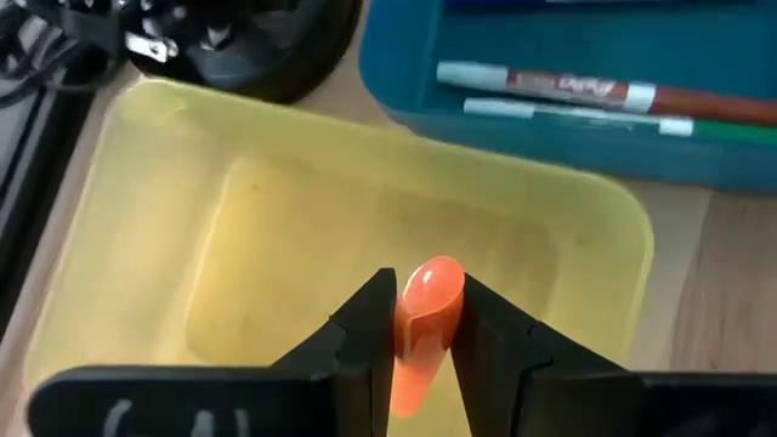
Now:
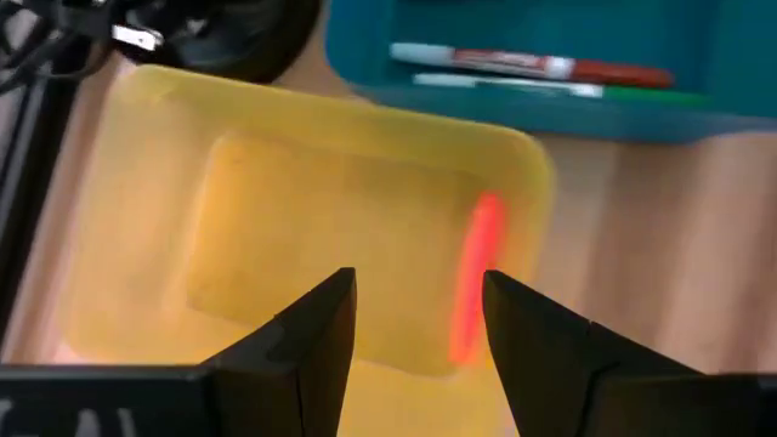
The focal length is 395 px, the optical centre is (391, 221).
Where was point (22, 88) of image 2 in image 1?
[32, 97]
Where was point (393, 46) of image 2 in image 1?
[441, 66]
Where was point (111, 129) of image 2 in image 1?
[108, 150]
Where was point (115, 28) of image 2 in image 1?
[127, 37]
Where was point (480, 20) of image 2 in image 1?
[542, 39]
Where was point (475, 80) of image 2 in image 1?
[534, 110]
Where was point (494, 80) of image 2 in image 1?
[559, 111]
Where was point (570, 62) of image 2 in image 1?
[653, 91]
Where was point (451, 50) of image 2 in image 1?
[507, 72]
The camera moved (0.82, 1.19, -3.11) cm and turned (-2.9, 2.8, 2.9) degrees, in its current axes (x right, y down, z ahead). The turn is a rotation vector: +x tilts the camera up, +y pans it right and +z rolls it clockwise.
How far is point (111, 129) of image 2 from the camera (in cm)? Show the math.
Match in image 1: (108, 150)
Lens distortion: small
Corrected for the turn = (108, 150) rotated by (2.9, -2.8, -2.9) degrees = (71, 142)
Disparity in x = 71 - 111 = -40 px
Pixels from centre = 71 - 391 = -320 px
Depth = (focal length × move right - pixels from centre × move ahead) / disparity = (395 × 0.82 - (-320) × (-3.11)) / (-40) = (323.9 - 995.2) / (-40) = -671.3 / (-40) = 16.8 cm
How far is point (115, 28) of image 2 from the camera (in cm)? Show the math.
Match in image 1: (127, 37)
Lens distortion: small
Corrected for the turn = (127, 37) rotated by (2.9, -2.8, -2.9) degrees = (81, 20)
Disparity in x = 81 - 115 = -34 px
Pixels from centre = 81 - 391 = -310 px
Depth = (focal length × move right - pixels from centre × move ahead) / disparity = (395 × 0.82 - (-310) × (-3.11)) / (-34) = (323.9 - 964.1) / (-34) = -640.2 / (-34) = 18.8 cm
